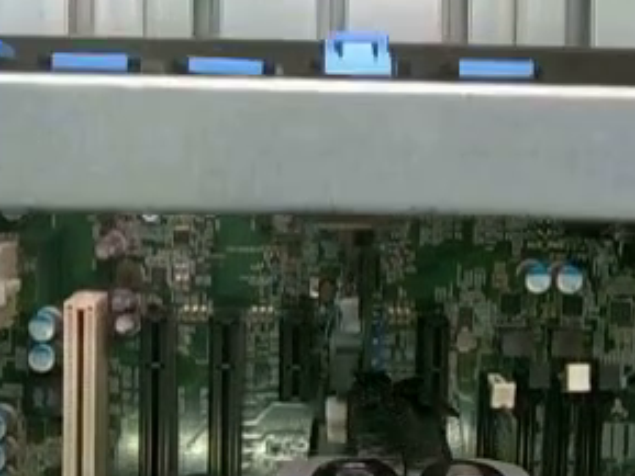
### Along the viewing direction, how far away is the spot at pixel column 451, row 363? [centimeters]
26.6 cm

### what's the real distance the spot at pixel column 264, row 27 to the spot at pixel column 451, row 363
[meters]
0.119 m

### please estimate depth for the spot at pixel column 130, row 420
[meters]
0.270 m

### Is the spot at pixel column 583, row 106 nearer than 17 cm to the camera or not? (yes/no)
Yes

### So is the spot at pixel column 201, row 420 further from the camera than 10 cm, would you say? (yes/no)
Yes

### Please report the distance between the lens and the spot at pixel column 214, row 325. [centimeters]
26.3 cm

